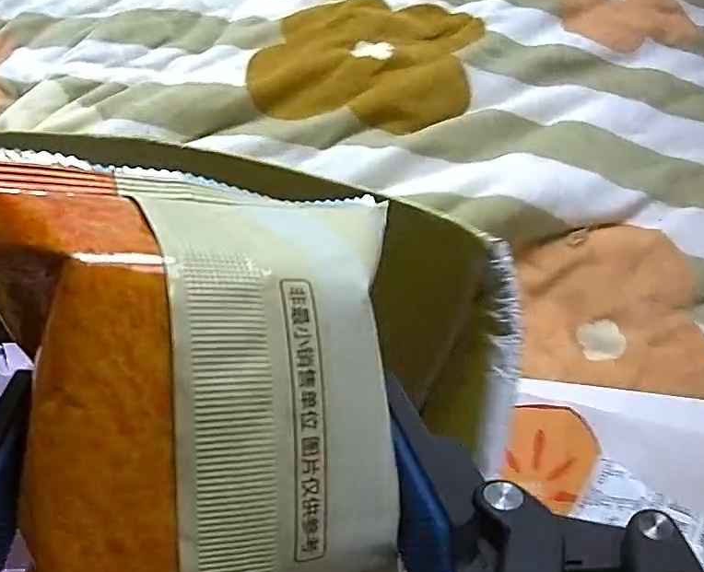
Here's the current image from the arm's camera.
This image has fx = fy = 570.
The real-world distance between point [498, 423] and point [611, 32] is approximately 0.681 m.
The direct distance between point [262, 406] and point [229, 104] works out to 0.518 m.
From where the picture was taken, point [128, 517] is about 0.071 m away.
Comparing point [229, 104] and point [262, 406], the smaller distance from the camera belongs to point [262, 406].
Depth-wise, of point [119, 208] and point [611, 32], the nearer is point [119, 208].
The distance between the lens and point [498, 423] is 0.136 m.
